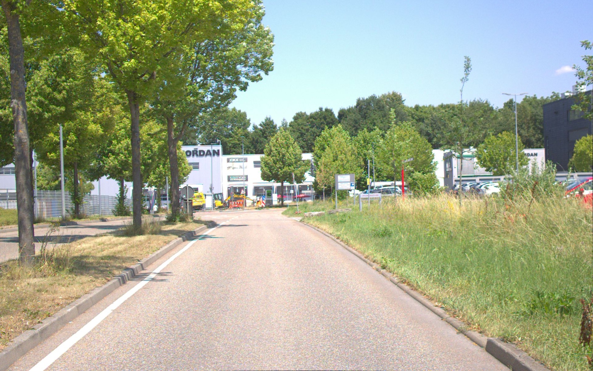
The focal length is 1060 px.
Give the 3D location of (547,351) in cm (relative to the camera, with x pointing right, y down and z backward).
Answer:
(196, 130, -821)

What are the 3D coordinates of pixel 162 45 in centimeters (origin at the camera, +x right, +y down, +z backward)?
(-314, -322, -2524)

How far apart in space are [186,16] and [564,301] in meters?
17.0

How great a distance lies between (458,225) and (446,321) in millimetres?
9309

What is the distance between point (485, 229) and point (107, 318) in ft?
32.3

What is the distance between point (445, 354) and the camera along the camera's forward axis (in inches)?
360

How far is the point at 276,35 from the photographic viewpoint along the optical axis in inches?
1606

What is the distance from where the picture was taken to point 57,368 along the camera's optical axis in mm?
8634

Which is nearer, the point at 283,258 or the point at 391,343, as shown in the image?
the point at 391,343

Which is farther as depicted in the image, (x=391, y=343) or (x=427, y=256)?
(x=427, y=256)

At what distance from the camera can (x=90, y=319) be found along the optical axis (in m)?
11.6

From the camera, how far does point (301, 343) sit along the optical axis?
32.1 feet

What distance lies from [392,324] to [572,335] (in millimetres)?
2761

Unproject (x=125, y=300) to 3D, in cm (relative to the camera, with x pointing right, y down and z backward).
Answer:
(-218, 151, -1364)

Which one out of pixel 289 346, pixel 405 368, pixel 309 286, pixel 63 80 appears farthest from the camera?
pixel 63 80

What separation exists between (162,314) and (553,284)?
14.4 feet

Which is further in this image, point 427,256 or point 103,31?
point 103,31

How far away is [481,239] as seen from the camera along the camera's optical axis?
18665 mm

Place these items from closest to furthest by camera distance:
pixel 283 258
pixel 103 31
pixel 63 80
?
1. pixel 283 258
2. pixel 103 31
3. pixel 63 80

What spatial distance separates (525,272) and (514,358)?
505 centimetres

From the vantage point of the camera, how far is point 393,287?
14891 mm

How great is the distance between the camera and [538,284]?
38.8ft

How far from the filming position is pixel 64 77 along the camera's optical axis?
140 ft
